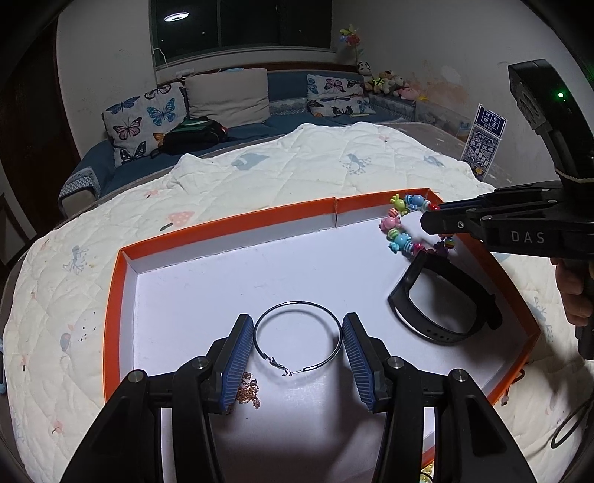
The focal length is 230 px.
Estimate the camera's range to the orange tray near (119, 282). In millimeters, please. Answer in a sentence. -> Relative to the camera, the orange tray near (119, 282) sits at a depth of 129 mm.
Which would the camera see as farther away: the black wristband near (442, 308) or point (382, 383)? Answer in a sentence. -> Seen from the camera, of the black wristband near (442, 308) and point (382, 383) the further one is the black wristband near (442, 308).
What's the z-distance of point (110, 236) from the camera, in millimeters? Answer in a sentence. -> From the viewpoint of this photo, point (110, 236) is 193 mm away.
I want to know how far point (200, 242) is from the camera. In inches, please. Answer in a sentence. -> Point (200, 242) lies at roughly 6.4 in from the camera.
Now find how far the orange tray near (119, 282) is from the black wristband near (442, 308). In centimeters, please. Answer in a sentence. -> The actual distance between the black wristband near (442, 308) and the orange tray near (119, 282) is close to 24.2 cm.
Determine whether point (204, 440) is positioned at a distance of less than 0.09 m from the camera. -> Yes
